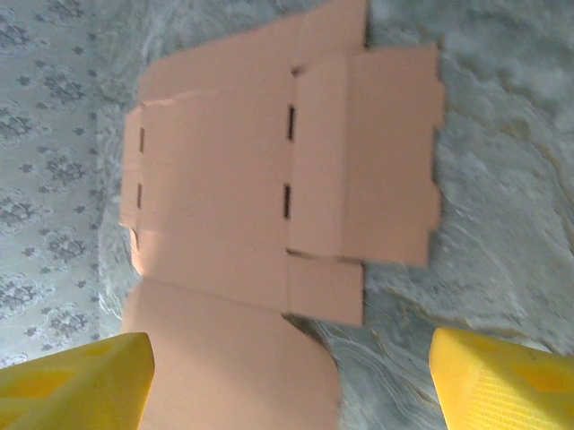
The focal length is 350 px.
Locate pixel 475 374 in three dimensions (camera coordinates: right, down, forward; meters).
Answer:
(0.040, 0.034, 0.073)

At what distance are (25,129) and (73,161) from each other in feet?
0.227

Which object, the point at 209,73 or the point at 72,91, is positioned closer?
the point at 209,73

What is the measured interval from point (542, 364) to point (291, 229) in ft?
0.472

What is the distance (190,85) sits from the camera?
0.274 m

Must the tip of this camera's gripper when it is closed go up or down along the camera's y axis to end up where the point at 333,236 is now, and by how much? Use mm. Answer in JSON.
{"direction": "up", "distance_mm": 25}

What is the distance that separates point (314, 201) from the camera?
0.625 feet

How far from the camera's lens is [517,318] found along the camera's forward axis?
0.135m

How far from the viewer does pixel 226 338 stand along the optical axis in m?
0.248

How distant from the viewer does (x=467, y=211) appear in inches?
5.76

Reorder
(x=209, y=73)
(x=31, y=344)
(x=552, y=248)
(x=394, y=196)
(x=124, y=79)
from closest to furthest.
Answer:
(x=552, y=248) < (x=394, y=196) < (x=209, y=73) < (x=124, y=79) < (x=31, y=344)

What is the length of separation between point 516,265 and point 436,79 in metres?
0.085

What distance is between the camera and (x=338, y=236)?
0.593 ft

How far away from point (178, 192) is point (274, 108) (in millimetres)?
116

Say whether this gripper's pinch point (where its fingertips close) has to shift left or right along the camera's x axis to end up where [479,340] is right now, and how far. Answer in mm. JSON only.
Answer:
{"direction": "right", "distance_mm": 44}

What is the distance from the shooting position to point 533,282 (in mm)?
131

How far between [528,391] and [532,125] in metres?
0.105

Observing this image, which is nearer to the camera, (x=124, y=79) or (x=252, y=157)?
(x=252, y=157)

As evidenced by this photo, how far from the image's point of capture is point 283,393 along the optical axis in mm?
218

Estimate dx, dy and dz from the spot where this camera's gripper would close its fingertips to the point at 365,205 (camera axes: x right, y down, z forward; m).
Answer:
(0.036, -0.040, 0.077)

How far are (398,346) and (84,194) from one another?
515 mm

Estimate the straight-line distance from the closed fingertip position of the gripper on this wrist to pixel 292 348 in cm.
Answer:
13.1

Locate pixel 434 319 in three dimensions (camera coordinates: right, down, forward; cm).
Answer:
(6.6, 4.7, 15.8)

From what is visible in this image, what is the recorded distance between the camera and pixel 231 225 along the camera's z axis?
24.0 centimetres

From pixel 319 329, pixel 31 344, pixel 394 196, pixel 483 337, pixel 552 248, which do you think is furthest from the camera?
pixel 31 344

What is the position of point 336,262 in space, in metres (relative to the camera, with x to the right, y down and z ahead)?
(0.026, 0.026, 0.188)

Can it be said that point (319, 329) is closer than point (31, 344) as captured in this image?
Yes
